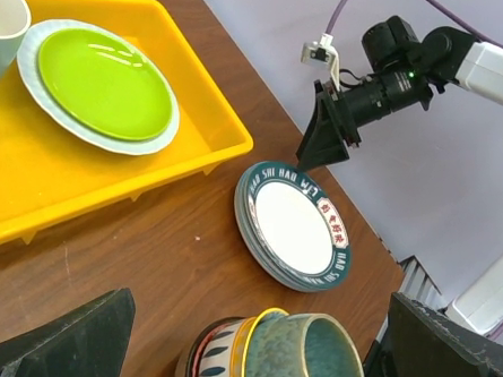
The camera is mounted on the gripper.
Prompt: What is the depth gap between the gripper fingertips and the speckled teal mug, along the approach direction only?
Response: About 56 mm, forward only.

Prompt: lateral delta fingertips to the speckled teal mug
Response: Approximately 25 mm right.

